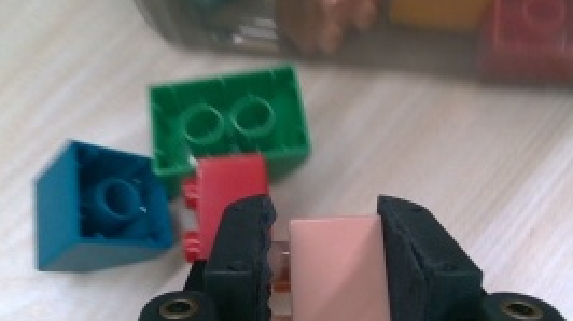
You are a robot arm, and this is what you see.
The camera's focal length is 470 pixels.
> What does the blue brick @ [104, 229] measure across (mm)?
40
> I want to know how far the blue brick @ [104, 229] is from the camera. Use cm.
14.2
